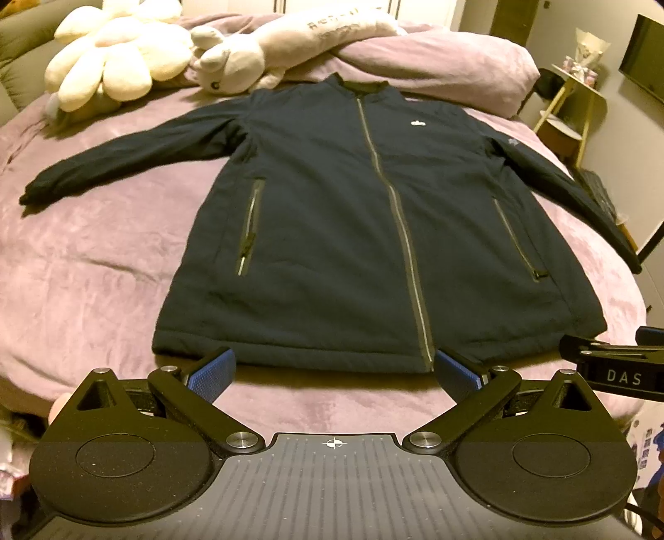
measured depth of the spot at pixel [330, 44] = 66.8cm
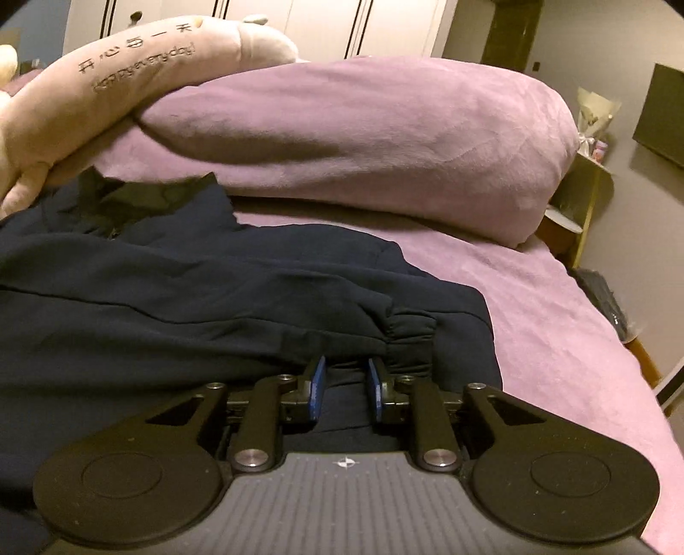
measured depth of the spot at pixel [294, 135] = 28.7cm
